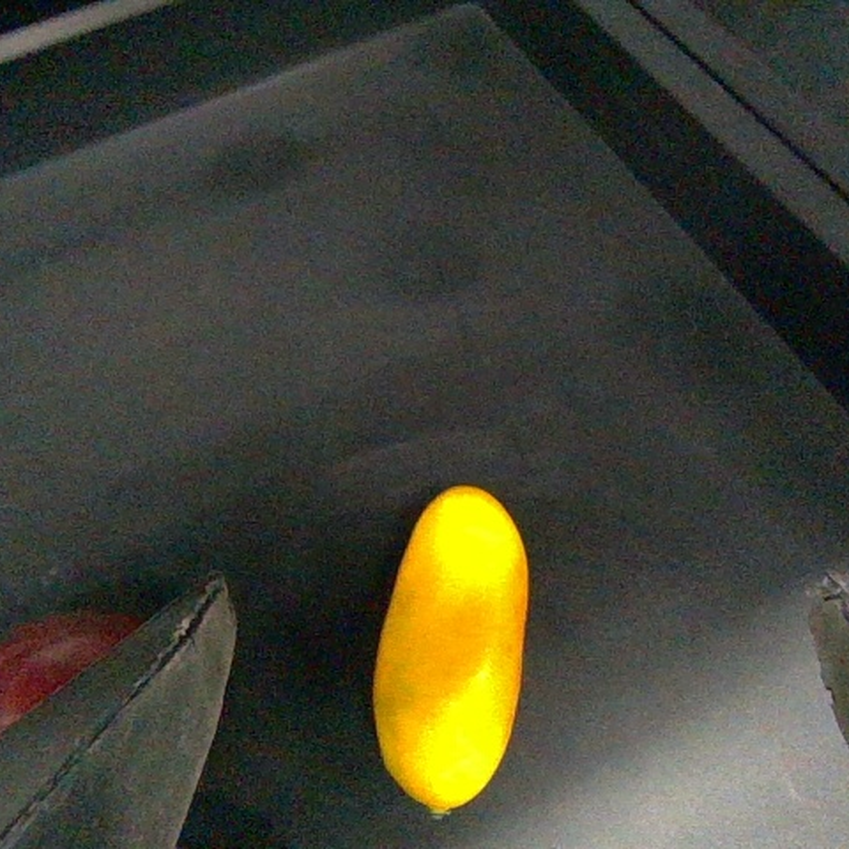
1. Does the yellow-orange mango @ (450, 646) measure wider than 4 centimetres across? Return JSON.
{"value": true}
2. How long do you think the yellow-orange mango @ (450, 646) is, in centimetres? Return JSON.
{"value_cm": 12.3}
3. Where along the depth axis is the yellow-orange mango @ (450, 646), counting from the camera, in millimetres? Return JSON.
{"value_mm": 256}
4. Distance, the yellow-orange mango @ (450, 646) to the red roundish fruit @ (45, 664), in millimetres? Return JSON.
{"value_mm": 152}
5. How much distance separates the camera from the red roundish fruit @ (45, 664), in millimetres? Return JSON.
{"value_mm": 261}
